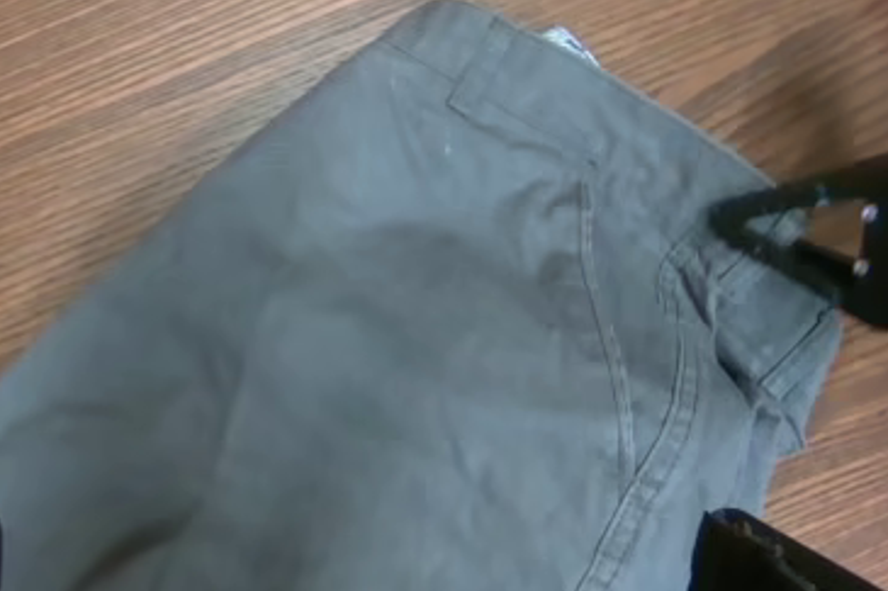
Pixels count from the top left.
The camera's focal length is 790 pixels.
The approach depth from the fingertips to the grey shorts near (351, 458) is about 21 centimeters.
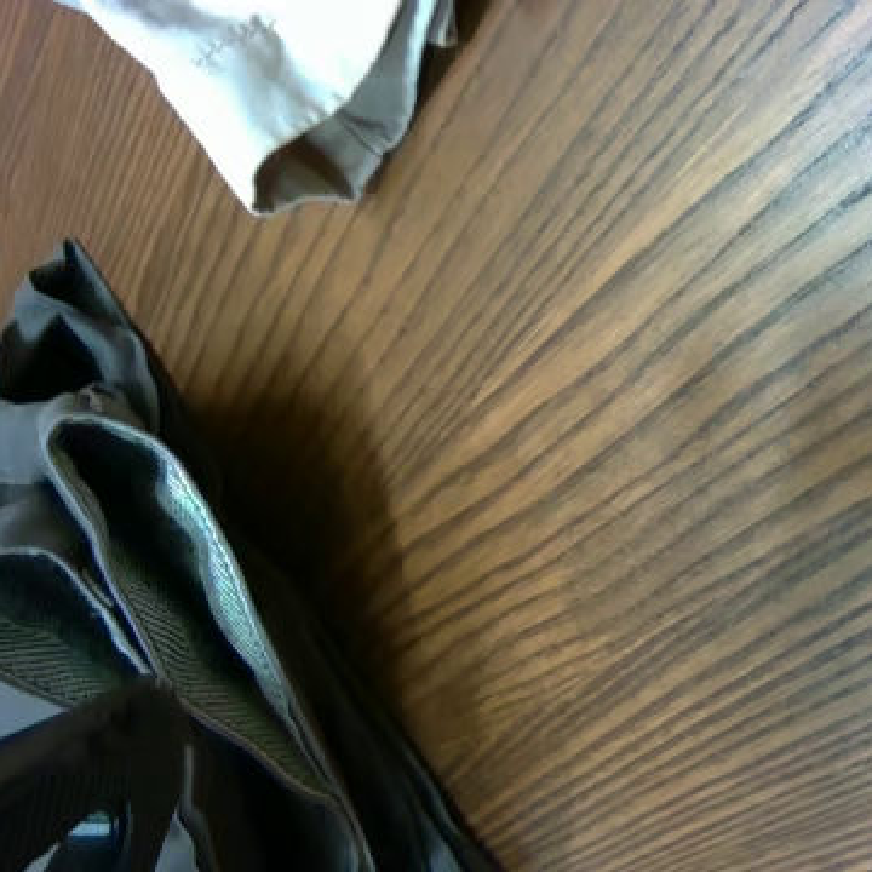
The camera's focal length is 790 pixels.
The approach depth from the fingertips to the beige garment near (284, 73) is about 11 centimeters.
